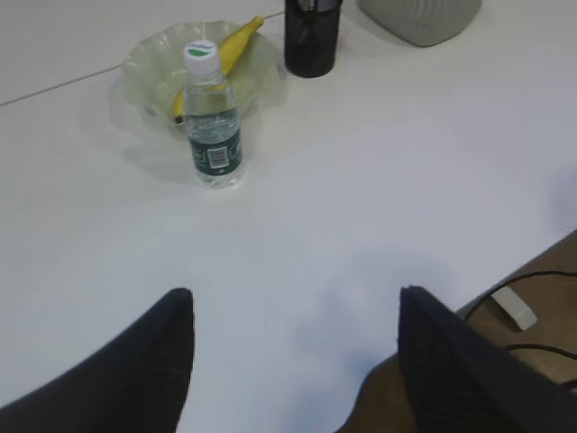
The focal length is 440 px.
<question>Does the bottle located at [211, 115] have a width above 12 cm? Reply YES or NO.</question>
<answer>NO</answer>
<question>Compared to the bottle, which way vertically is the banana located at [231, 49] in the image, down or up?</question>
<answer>up</answer>
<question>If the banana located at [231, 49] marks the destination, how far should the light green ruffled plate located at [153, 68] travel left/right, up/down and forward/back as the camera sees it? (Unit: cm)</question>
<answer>11.2 cm to the right, then 2.6 cm up, then 0.5 cm back</answer>
